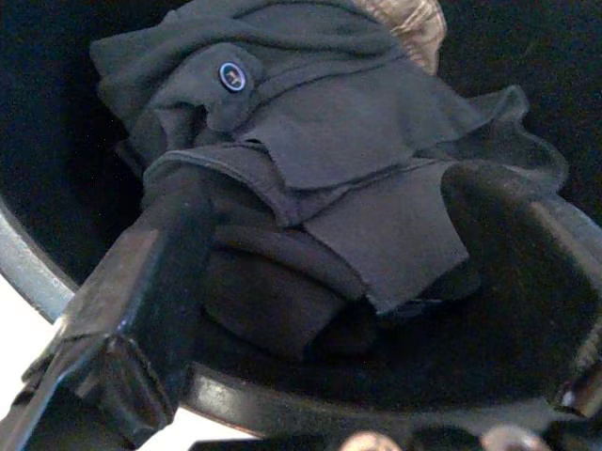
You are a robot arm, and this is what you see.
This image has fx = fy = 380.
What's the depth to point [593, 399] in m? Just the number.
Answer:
0.061
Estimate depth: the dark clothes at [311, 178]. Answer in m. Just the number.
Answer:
0.136
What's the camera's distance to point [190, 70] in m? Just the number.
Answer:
0.152
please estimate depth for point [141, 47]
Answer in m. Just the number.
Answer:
0.170
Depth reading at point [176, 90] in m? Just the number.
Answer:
0.147
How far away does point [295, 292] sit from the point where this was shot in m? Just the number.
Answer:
0.128
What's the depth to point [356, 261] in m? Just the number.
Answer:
0.134
